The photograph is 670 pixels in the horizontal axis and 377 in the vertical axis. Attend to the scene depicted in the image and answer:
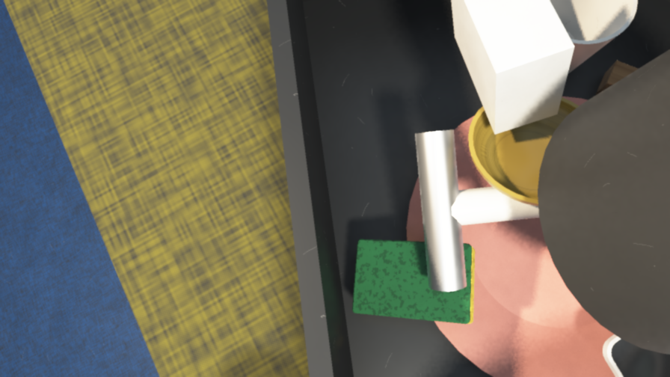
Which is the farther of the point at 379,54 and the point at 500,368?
the point at 379,54

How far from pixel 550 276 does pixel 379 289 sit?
5.85 inches

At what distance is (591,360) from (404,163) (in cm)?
21.9

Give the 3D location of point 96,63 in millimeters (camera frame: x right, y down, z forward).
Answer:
(-247, -130, 510)

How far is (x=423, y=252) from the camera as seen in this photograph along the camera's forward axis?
37.7cm

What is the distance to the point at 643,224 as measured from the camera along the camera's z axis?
0.709ft

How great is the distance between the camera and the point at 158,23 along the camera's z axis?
516 mm

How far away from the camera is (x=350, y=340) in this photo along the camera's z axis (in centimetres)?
41.5

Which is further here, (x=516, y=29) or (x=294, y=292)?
(x=294, y=292)

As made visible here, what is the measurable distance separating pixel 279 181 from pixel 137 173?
0.140m

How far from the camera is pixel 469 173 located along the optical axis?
1.424ft

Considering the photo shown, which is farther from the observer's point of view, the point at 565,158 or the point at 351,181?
the point at 351,181

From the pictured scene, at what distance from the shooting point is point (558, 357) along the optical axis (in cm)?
38.8

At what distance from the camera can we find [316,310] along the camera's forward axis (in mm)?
261

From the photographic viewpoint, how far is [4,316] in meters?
1.261

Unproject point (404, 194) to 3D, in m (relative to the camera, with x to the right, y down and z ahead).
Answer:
(0.063, 0.005, 0.444)

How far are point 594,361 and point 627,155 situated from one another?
9.05 inches
